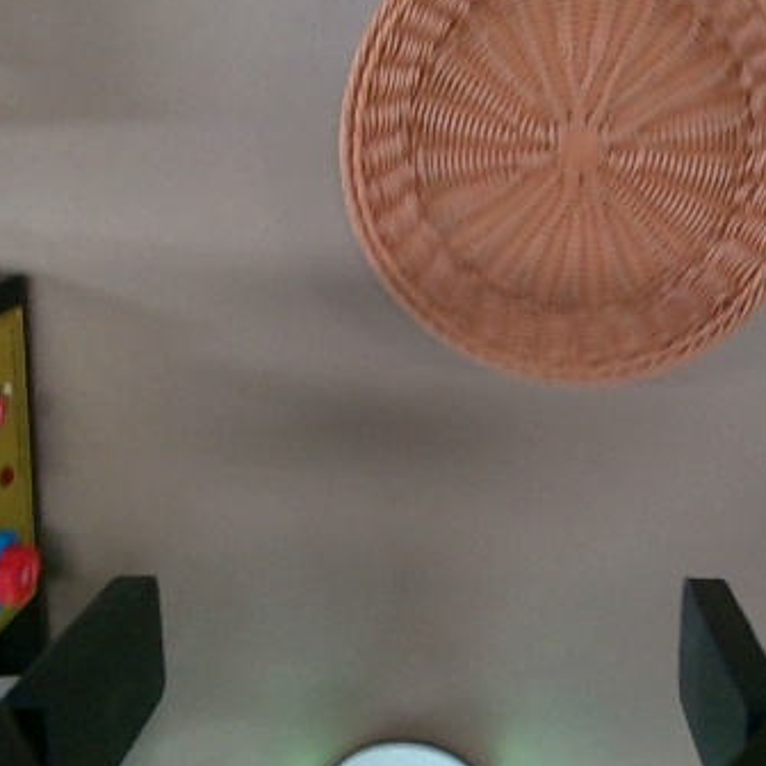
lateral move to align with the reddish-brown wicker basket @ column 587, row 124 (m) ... right 0.07
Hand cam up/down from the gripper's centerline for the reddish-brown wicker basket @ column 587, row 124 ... up
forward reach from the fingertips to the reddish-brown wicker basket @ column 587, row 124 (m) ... 0.43
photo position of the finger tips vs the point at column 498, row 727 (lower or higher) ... higher
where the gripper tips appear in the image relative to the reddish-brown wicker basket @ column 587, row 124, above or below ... below
